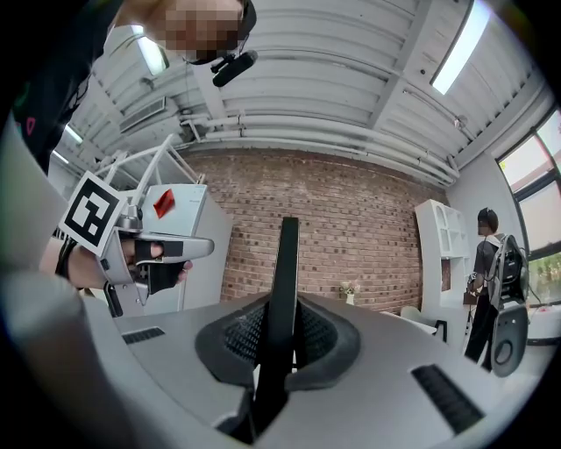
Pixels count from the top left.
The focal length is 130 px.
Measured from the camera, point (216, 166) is 1.581m away.
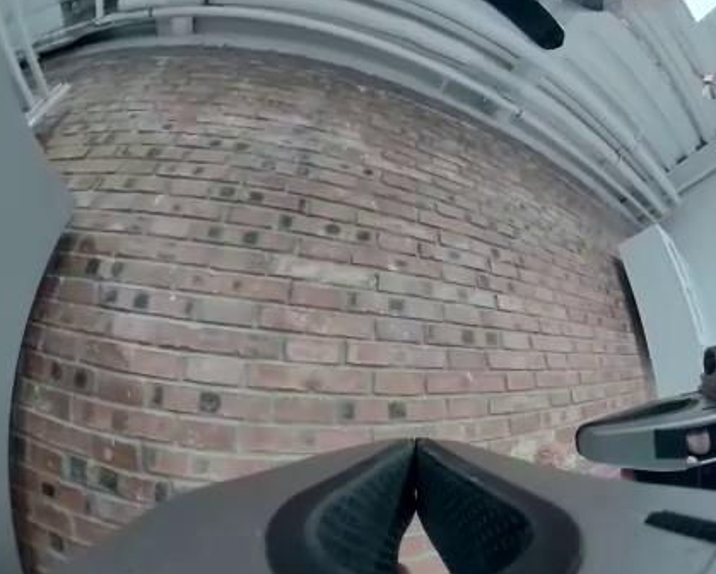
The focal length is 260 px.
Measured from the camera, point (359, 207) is 0.733m away.
